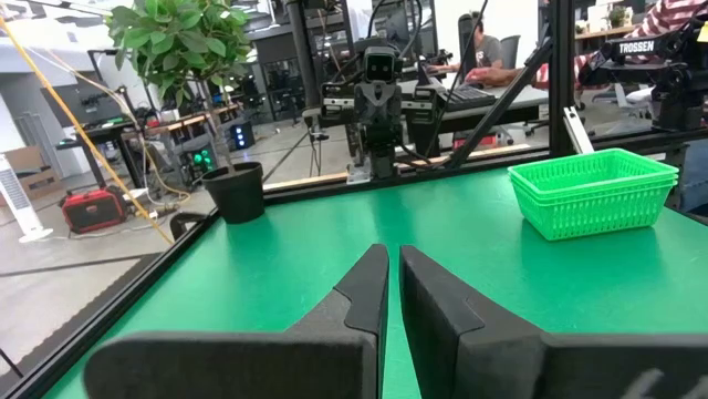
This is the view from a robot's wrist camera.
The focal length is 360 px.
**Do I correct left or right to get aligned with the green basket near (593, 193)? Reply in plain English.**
Right, no doubt.

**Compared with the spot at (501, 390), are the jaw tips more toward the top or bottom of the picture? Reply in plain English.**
The jaw tips are nearer the top of the picture than the spot at (501, 390).

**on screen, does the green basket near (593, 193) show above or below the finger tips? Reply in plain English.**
The green basket near (593, 193) appears above the finger tips in the 2D image.

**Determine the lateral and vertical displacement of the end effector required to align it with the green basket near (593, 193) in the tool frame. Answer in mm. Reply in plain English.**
You'd move 265 mm right and 75 mm down.

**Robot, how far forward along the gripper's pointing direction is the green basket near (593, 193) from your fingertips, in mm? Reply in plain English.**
Approx. 299 mm.

